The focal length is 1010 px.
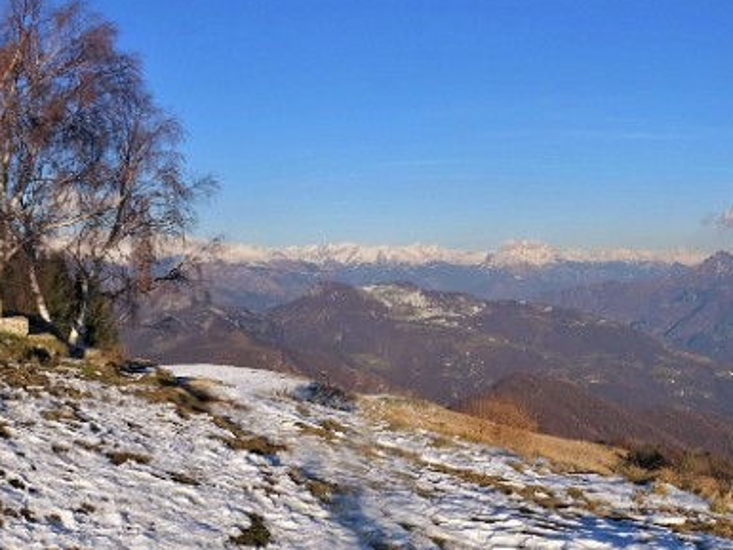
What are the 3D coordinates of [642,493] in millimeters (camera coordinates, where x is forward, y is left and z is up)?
(18578, -5234, -4206)

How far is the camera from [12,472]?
603 inches

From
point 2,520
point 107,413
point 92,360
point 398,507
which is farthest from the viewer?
point 92,360

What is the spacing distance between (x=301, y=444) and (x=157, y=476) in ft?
15.1

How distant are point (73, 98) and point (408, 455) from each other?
17.8m

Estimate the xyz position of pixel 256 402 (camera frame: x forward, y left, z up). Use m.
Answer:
(24.93, 2.13, -2.98)

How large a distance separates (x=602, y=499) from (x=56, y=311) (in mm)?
22985

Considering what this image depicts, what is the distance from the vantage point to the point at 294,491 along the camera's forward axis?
16.8m

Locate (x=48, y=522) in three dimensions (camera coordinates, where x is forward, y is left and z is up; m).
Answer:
(13.76, 3.48, -3.02)

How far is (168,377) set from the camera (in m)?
26.1

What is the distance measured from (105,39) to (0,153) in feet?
14.6

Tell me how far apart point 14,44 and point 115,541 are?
23.1 metres

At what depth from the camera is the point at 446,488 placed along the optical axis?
18.2 meters

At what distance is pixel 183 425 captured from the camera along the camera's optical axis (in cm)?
2031

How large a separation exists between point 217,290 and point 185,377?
15.6 metres

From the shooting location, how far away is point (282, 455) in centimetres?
1931

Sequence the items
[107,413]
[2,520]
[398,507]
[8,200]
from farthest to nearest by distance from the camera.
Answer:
[8,200] → [107,413] → [398,507] → [2,520]

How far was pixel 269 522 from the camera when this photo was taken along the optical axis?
15.1m

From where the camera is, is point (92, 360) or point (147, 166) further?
point (147, 166)

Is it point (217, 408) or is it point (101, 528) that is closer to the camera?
point (101, 528)

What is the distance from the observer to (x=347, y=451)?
67.3 feet

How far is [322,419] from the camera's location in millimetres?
23761
